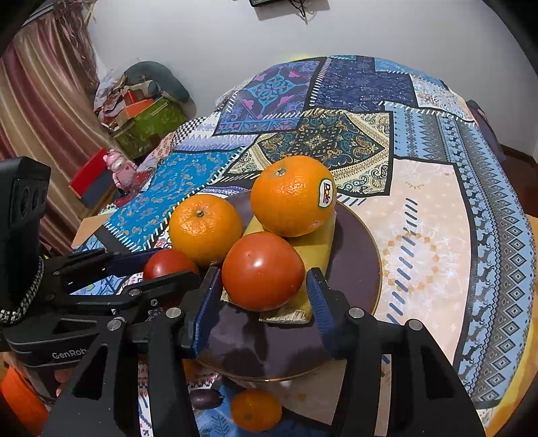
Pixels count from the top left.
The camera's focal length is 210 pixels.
If someone named the wrong side of the bananas for the dark fruit near [205, 398] from the camera's view, which side would the error say: right or left? Answer in JSON. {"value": "right"}
If one sentence says the dark brown plate near [356, 255] is not left of centre and another says the dark brown plate near [356, 255] is not right of centre, which sentence is wrong, the second or the first? Answer in JSON. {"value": "the second"}
If the bananas tows the dark fruit near [205, 398] behind it, which way is the pair heading in the image, right or left? Answer in JSON. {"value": "right"}
A rangefinder aimed at the oranges accidentally measured the orange-red tomato near [262, 270] instead. Is the resulting reading for the oranges too low or too high? Answer in JSON. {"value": "too low"}
Suppose a radar at the camera lens pinged once. Would the echo off the orange-red tomato near [262, 270] arrive after the echo off the oranges? Answer in JSON. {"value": "no"}
